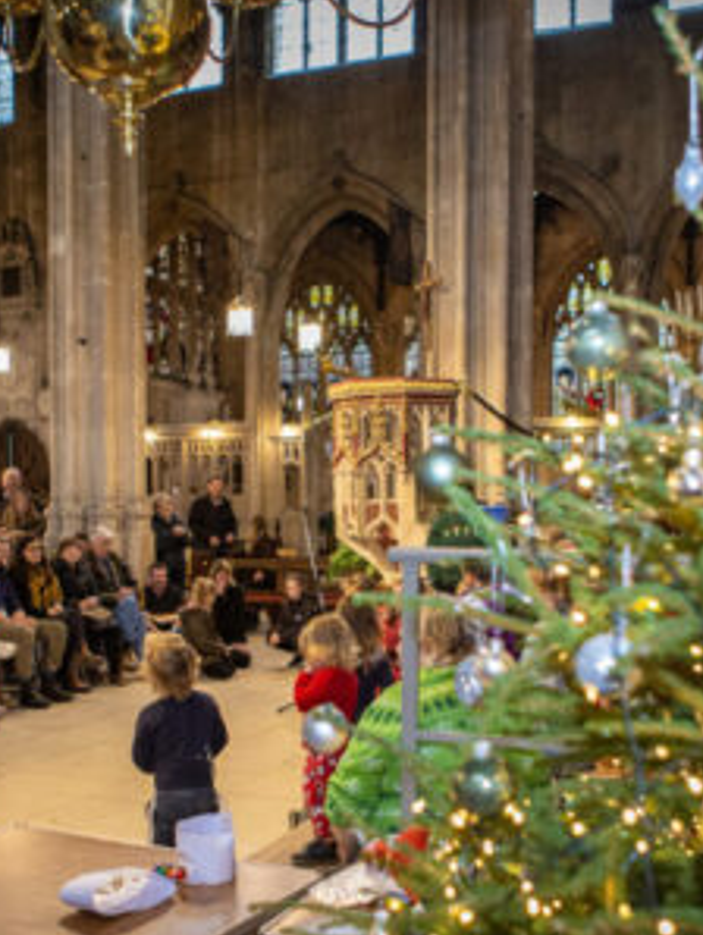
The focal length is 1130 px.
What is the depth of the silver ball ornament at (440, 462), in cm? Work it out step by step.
Edges: (439, 435), (439, 490)
Physical size ≈ 6.9 cm
Size in the image = 490 - 435 = 55 px
Distance = focal length * physical size / size in the image = 1130 * 6.9 / 55 = 141.8 cm
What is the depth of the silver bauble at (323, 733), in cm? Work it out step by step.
Edges: (300, 727), (352, 727)
Physical size ≈ 7.2 cm
Size in the image = 352 - 300 = 52 px
Distance = focal length * physical size / size in the image = 1130 * 7.2 / 52 = 156.5 cm
